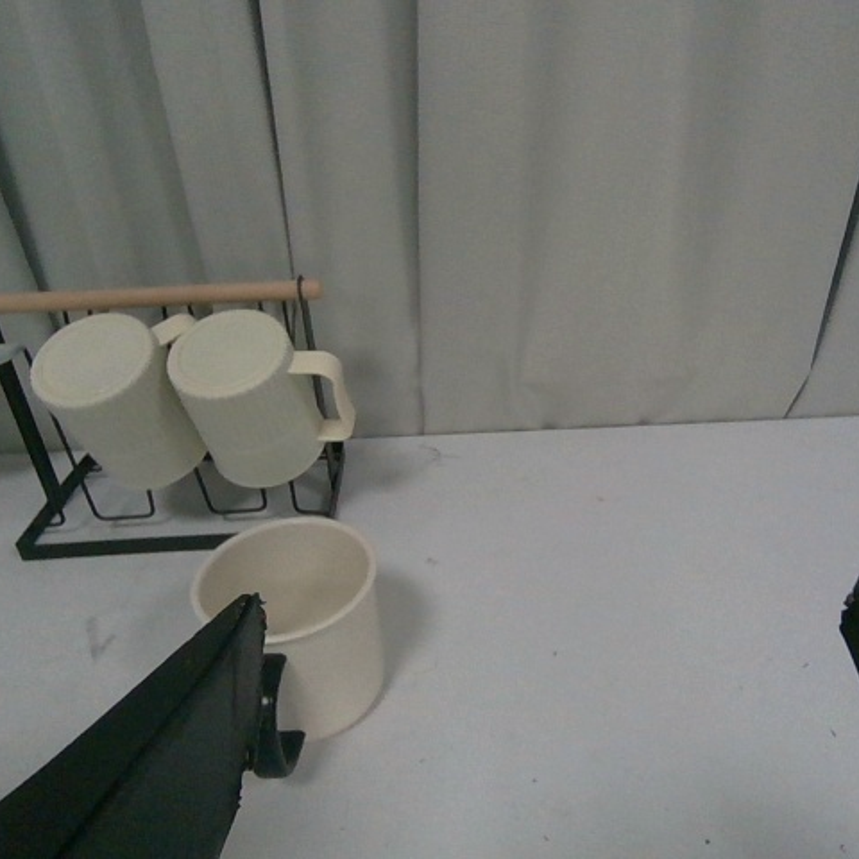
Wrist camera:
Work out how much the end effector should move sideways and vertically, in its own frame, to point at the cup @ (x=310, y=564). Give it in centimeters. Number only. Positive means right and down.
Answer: -10, 21
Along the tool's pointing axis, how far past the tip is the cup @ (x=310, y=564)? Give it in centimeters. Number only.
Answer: 25
